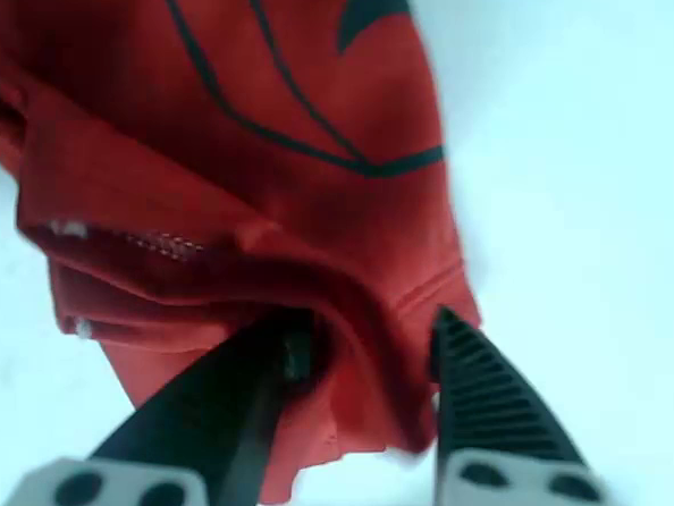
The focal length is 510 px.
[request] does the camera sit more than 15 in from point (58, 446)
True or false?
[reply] false
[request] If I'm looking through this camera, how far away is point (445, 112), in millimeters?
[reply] about 154 mm
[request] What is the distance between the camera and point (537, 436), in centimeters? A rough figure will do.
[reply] about 9 cm
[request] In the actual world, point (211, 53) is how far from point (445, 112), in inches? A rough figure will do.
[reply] about 3 in
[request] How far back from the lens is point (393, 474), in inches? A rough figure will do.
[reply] about 8 in
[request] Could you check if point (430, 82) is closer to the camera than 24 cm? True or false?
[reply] true
